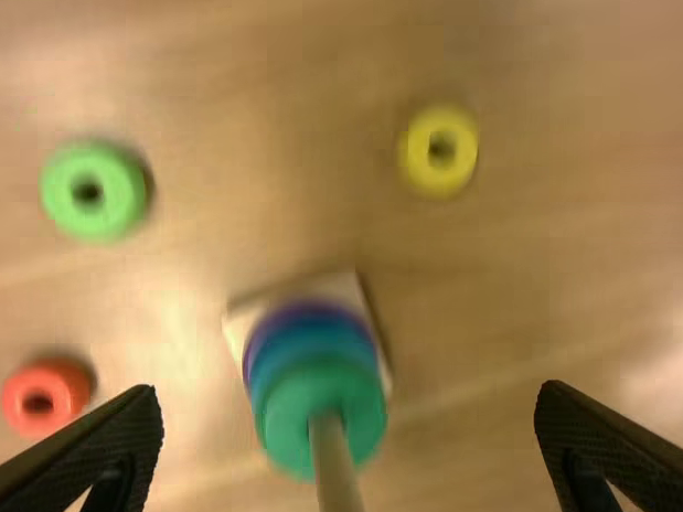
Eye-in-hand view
i need the depth for the peg at (335, 470)

14.8 centimeters

Is it point (359, 199) or point (145, 482) that's closer to the camera?

point (145, 482)

Estimate the distance between the camera and point (559, 452).

7.2 centimeters

